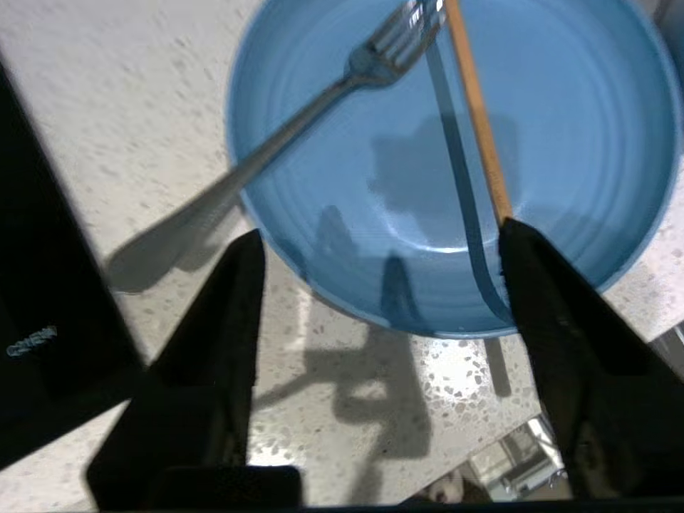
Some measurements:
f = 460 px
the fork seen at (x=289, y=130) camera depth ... 215 mm
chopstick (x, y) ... (x=477, y=114)
